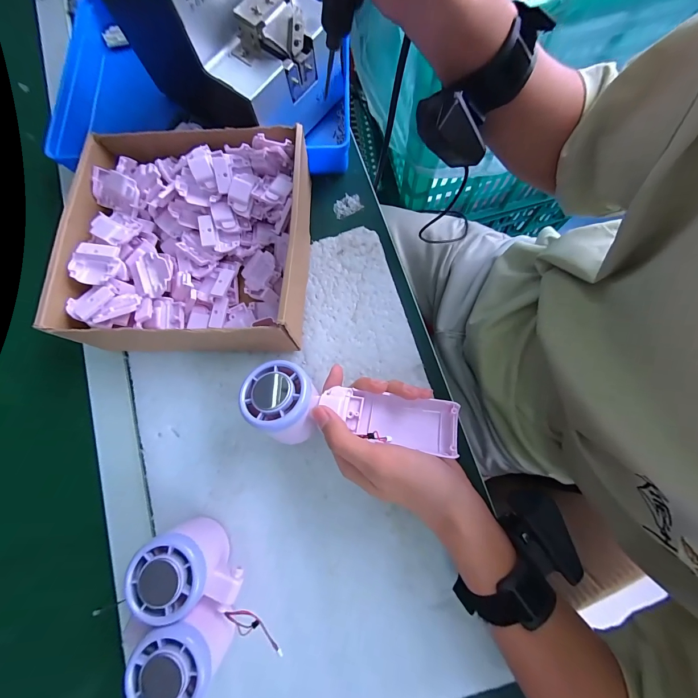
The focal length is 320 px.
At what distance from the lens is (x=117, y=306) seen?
0.265m

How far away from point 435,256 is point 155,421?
1.370 feet

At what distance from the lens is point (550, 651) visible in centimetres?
20.0

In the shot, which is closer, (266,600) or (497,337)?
(266,600)

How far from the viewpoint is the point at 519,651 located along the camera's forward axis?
21.0 centimetres

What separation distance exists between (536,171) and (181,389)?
39.8cm

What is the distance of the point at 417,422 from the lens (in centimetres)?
24.7

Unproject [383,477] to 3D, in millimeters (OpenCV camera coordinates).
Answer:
(23, 85, 210)

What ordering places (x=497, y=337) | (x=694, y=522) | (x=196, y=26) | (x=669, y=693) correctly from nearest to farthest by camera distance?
(x=694, y=522) < (x=669, y=693) < (x=196, y=26) < (x=497, y=337)

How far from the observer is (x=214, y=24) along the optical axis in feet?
0.875

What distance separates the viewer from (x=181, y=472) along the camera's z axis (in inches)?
11.30

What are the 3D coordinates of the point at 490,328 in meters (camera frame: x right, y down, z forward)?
(0.177, -0.025, 0.395)

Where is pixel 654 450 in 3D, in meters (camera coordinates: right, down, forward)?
(0.190, 0.063, 0.197)

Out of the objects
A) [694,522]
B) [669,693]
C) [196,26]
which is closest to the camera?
[694,522]

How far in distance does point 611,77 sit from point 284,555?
1.549 ft

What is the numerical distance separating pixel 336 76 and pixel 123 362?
14.54 inches

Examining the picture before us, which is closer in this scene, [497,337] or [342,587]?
[342,587]

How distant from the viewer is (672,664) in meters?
0.220

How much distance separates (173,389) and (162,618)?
0.579ft

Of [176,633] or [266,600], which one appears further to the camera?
[266,600]

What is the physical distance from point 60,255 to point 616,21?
597 millimetres

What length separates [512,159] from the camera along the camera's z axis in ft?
0.970

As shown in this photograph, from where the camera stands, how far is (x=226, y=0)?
0.862 ft
